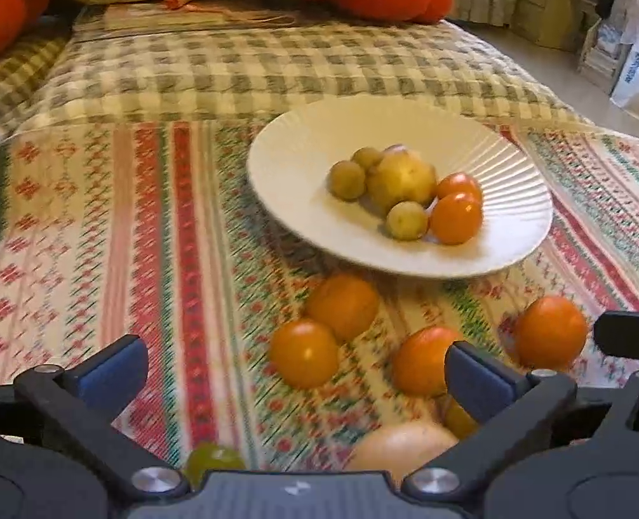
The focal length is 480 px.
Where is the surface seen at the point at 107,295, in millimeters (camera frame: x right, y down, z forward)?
(-131, 23, 273)

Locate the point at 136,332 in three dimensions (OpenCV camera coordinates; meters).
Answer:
(-0.104, 0.043, 0.256)

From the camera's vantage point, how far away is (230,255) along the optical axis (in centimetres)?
30.7

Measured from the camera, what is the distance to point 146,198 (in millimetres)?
342

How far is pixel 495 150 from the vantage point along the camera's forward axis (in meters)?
0.361

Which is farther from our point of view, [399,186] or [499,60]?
[499,60]

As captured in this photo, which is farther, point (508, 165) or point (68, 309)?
point (508, 165)

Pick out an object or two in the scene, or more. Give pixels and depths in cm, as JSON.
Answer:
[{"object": "plate", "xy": [514, 244], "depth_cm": 28.0}]

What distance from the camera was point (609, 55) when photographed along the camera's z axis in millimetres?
1620

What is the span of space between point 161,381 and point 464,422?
0.511ft

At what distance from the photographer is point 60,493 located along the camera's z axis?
53mm

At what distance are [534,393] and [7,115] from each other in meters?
0.472

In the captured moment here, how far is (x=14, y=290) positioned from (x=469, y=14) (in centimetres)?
236.2

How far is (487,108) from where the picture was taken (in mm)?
439

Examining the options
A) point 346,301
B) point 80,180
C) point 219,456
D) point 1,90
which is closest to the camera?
point 219,456

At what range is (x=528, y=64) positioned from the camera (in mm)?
1800

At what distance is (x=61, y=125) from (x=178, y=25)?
203 mm

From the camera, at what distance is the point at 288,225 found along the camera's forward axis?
0.860 feet
